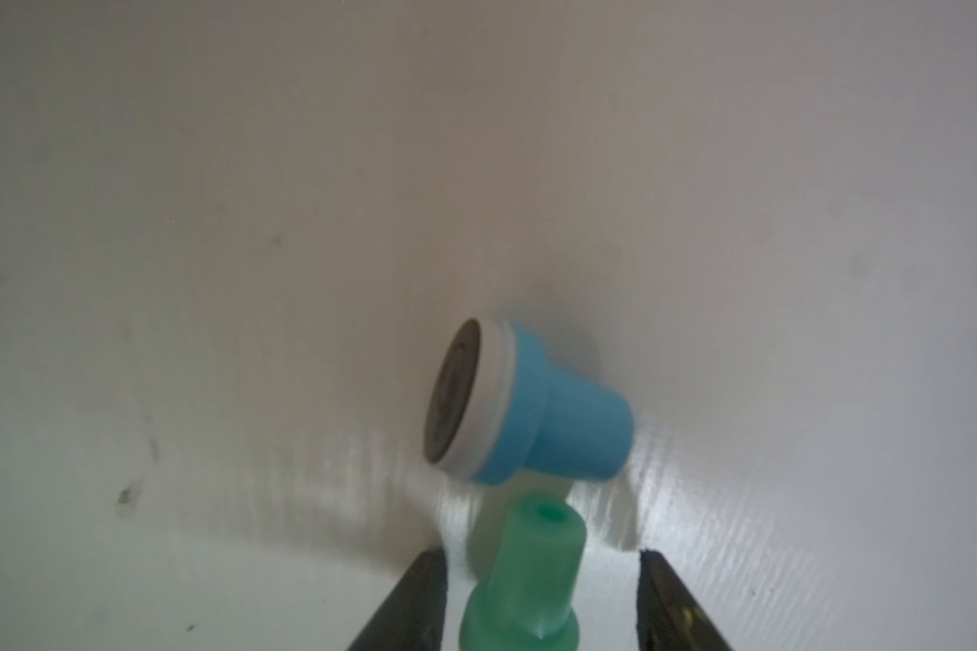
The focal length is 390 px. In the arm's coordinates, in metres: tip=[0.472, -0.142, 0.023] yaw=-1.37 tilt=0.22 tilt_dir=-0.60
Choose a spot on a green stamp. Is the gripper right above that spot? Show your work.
Green stamp: pixel (532, 582)
Where the gripper would land: (540, 571)
Error right in the image ≈ -0.004 m
Error up in the image ≈ 0.012 m, ignoring height (the point only appears below the landing spot because of the viewpoint)
Image right, in the arm's axes = (cos(yaw), sin(yaw)) = (cos(-1.37), sin(-1.37)) = (0.199, -0.980)
Image up, in the arm's axes = (-sin(yaw), cos(yaw)) = (0.980, 0.199)
Move = error right × image right + error up × image up = -0.004 × (0.199, -0.980) + 0.012 × (0.980, 0.199) = (0.011, 0.006) m
New position = tip + move = (0.472, -0.142) + (0.011, 0.006) = (0.483, -0.136) m
Distance to move = √(0.011² + 0.006²) = 0.013 m
Lined up (within 0.02 m)? 0.013 < 0.02, so yes
